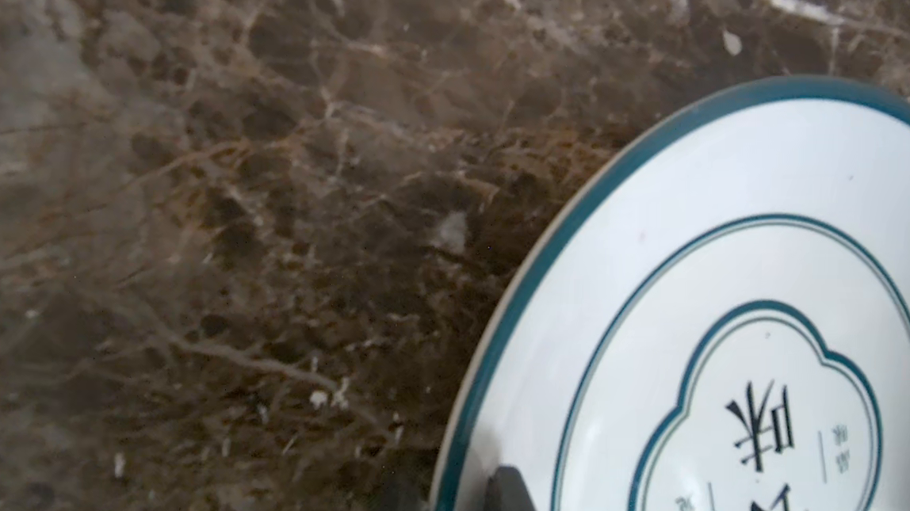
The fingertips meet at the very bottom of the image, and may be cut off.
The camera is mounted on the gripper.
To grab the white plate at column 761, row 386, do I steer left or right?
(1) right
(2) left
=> (1) right
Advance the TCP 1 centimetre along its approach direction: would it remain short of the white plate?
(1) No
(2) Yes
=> (2) Yes
